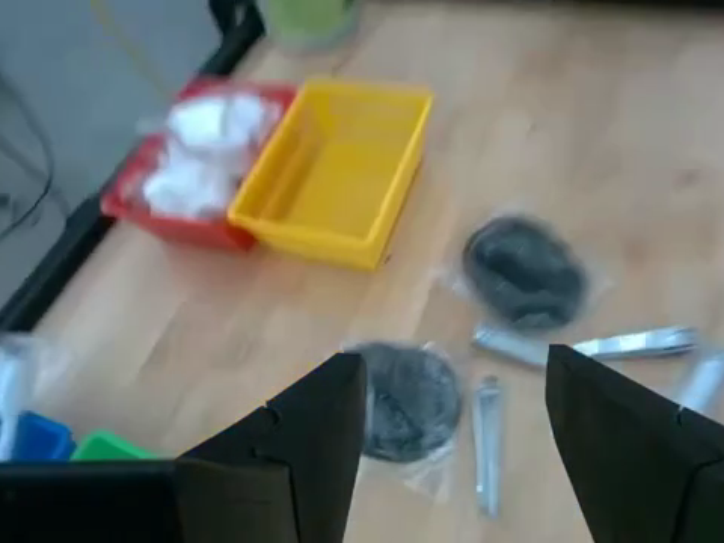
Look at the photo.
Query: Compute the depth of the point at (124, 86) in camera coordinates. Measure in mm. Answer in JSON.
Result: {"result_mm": 2189}
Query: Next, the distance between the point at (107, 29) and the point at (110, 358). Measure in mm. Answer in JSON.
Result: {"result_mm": 2650}
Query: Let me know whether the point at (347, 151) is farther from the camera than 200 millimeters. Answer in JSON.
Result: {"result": true}
